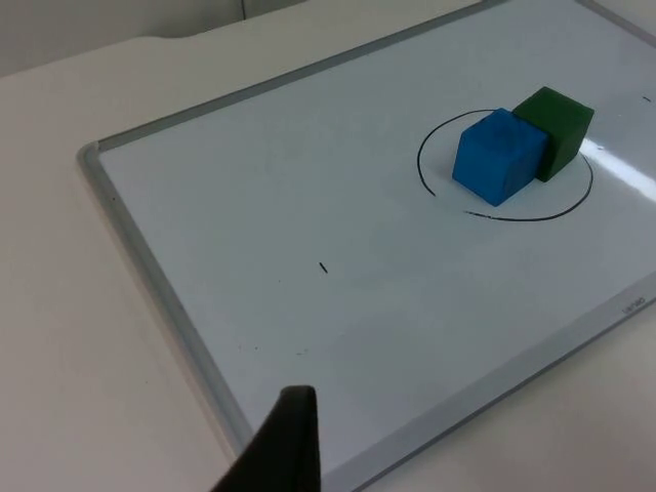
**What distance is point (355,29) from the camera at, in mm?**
707

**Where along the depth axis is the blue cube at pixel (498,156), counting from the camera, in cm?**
48.8

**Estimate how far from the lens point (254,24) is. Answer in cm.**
71.4

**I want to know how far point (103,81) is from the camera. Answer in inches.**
25.4

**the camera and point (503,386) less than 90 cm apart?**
yes

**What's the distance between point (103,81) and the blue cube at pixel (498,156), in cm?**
40.7

